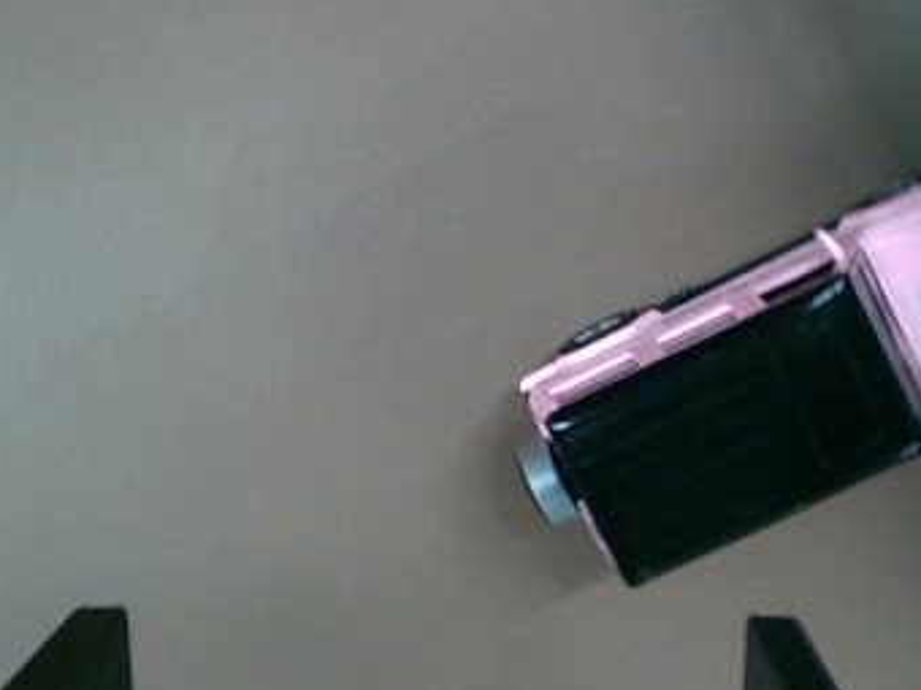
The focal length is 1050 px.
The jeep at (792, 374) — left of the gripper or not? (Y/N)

N

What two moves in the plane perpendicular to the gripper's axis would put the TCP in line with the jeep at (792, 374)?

7.1 centimeters right, 2.7 centimeters up.

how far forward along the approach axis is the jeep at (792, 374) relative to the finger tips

Approximately 6.5 centimeters.

